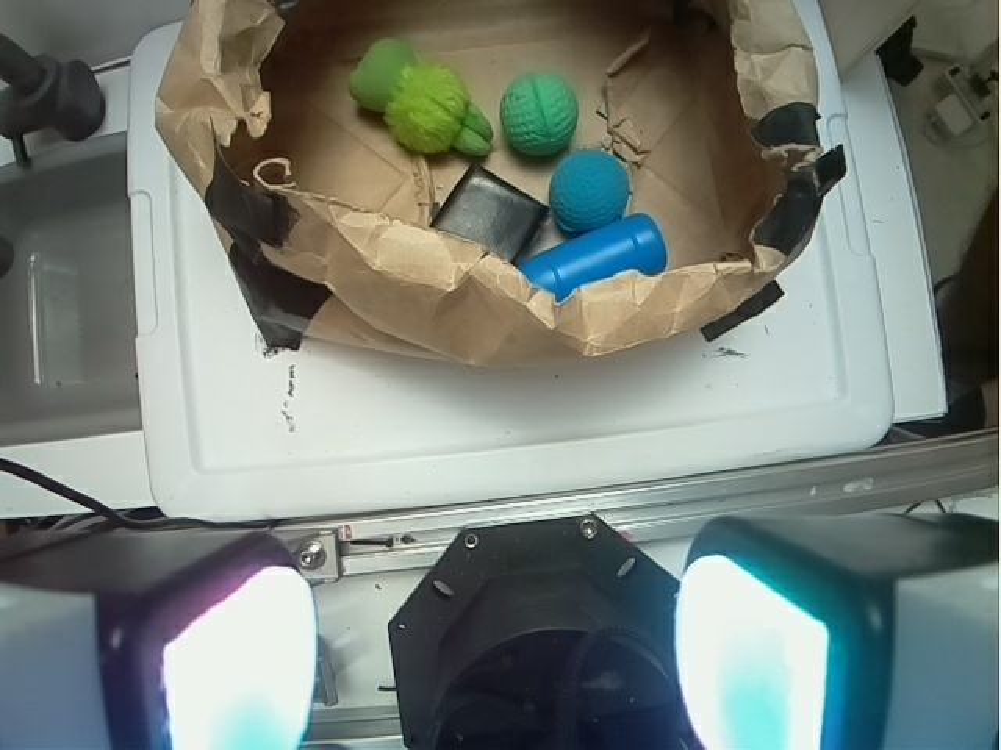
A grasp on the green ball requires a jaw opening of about 3.9 cm.
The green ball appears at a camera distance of 25.3 cm.
